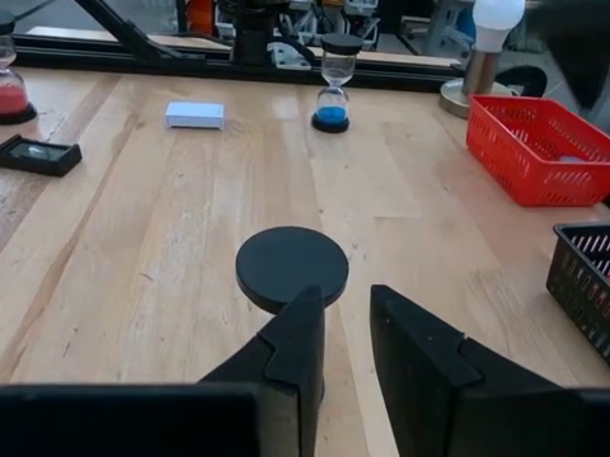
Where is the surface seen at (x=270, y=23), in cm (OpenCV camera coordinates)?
(-4.7, -27.7, 55.7)

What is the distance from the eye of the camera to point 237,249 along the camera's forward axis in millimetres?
313

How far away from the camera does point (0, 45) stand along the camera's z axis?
39.4 cm

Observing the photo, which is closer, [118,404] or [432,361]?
[118,404]

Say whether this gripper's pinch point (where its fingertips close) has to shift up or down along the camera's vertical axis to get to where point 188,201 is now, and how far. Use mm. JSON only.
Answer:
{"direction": "up", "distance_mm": 43}

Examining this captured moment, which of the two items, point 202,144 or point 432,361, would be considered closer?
point 432,361

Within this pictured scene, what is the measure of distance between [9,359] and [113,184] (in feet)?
0.579

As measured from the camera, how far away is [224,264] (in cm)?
29.8

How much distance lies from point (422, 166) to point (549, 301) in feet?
0.631

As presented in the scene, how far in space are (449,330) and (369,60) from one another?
65.7 centimetres

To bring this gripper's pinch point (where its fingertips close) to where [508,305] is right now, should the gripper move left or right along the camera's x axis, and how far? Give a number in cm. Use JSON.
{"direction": "right", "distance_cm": 13.6}

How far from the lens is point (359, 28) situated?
2073 mm

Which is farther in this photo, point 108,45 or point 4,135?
point 108,45

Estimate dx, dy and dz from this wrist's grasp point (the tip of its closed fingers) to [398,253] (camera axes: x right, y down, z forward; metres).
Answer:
(0.064, 0.000, 0.219)

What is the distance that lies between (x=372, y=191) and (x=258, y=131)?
156 mm

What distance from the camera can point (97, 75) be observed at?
547 mm

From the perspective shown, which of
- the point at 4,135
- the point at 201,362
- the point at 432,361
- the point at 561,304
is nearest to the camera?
the point at 432,361

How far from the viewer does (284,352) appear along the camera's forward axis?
0.068m

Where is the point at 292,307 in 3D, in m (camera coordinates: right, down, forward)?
(-0.003, 0.017, 0.089)

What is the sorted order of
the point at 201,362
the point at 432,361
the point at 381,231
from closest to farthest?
the point at 432,361 < the point at 201,362 < the point at 381,231

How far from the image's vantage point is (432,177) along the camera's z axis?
0.427 metres

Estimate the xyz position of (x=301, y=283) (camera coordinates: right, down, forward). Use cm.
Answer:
(-0.1, 2.1, 15.7)

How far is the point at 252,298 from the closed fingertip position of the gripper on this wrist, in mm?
58

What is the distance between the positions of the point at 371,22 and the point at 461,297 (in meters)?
2.081

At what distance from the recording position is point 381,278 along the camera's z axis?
0.304 meters

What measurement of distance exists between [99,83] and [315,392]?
0.566 metres

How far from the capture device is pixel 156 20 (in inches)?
101.77
